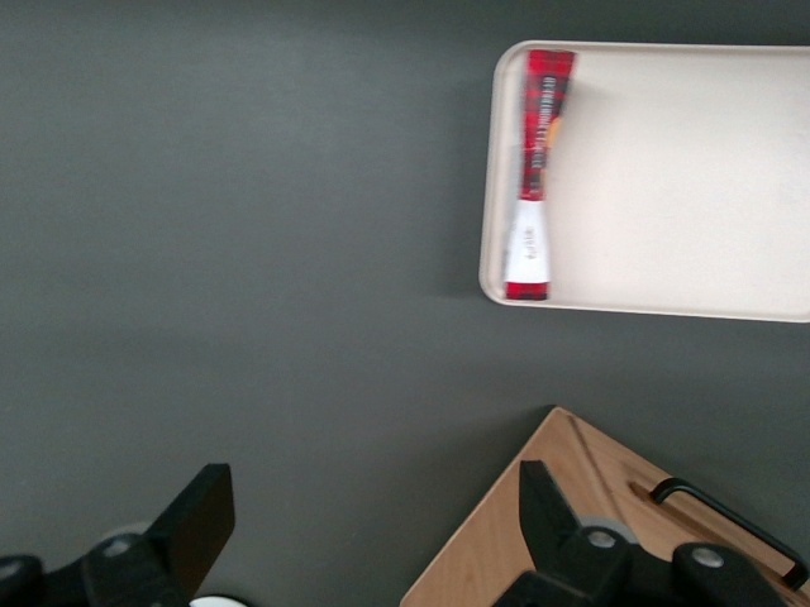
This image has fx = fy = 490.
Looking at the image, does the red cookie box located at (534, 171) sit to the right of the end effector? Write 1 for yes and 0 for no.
1
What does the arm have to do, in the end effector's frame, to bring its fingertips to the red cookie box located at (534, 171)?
right: 11.9 cm / up: 12.6 cm / forward: 27.1 cm
